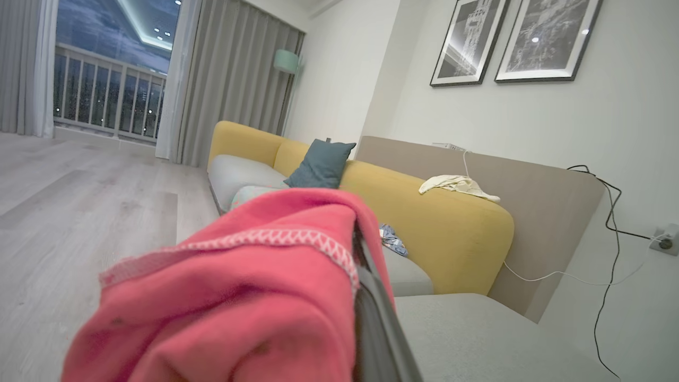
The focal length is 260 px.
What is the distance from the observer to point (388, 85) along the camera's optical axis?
2.131m

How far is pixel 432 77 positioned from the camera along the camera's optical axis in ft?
6.391

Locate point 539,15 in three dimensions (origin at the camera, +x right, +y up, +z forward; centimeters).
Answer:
(110.6, 96.6, 140.0)

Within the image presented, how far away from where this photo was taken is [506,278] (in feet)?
3.431

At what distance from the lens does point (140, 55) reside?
112.76 inches

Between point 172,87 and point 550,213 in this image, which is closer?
point 550,213

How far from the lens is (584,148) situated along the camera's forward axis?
114.7cm

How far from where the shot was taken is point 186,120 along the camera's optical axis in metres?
3.083

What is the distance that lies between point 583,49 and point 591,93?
0.771 feet

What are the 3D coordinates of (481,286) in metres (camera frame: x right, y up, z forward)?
(0.542, -0.363, 0.991)

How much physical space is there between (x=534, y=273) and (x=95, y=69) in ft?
13.344

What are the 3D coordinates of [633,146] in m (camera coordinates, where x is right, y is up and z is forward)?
(1.181, 0.176, 1.006)

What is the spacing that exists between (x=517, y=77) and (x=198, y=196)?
2.377 meters

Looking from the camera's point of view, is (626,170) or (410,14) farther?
(410,14)

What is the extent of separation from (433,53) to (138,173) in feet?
8.771

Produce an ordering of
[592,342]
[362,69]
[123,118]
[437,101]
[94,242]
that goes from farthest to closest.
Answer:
[123,118]
[362,69]
[437,101]
[94,242]
[592,342]

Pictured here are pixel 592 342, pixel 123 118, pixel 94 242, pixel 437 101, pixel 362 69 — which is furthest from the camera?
pixel 123 118

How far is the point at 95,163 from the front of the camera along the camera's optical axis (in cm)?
221.0

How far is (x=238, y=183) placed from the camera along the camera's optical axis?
1.656 metres

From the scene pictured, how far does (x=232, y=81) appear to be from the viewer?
125.66 inches

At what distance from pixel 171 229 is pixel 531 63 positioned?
219.7 centimetres

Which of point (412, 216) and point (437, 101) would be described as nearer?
point (412, 216)

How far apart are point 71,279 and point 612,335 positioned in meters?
1.934
